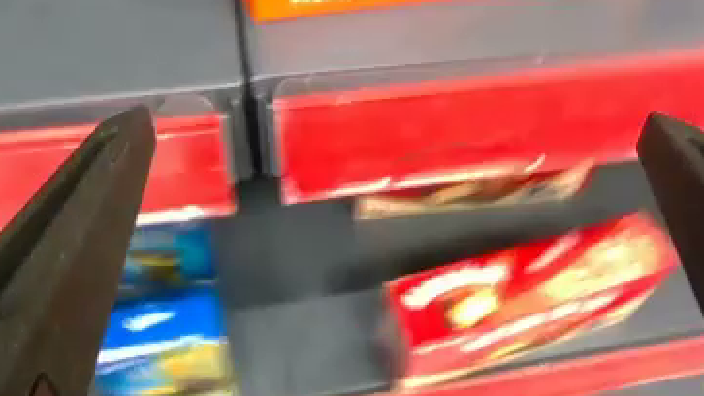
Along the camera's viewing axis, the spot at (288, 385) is 58.4 cm out.
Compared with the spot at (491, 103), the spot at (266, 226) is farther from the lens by 43.0 cm.
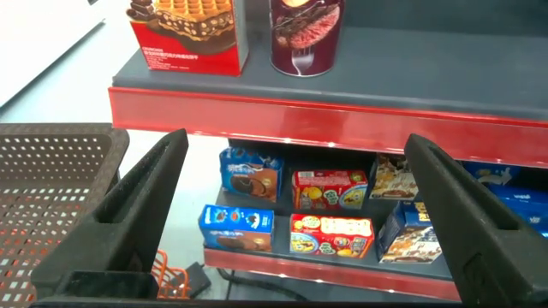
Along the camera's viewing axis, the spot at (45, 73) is 186.1 cm out.
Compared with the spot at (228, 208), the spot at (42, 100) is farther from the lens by 116.3 cm.
